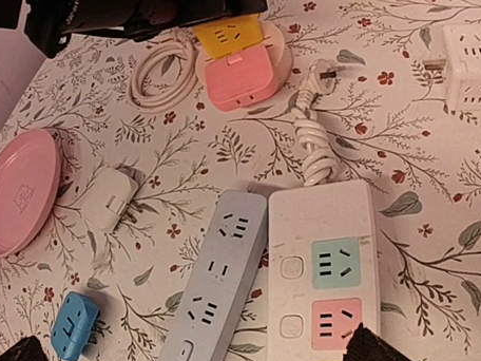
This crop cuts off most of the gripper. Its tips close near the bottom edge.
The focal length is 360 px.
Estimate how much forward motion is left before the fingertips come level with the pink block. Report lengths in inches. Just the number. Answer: 10.4
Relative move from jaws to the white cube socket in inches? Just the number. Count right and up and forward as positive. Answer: (8.4, 3.1, 6.0)
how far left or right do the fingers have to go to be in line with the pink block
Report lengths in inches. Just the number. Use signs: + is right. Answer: 1.5
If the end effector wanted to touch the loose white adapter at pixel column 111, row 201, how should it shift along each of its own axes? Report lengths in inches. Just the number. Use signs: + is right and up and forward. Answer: (-3.3, -3.7, 10.3)
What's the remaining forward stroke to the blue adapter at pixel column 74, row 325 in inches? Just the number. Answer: 6.2
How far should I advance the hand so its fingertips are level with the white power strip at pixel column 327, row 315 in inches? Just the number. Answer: 3.6
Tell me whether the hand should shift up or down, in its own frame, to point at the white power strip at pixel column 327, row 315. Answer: down
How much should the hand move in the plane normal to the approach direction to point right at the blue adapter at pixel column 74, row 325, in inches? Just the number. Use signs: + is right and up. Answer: (-4.4, -6.8)
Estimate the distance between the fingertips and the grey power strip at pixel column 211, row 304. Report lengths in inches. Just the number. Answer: 6.8
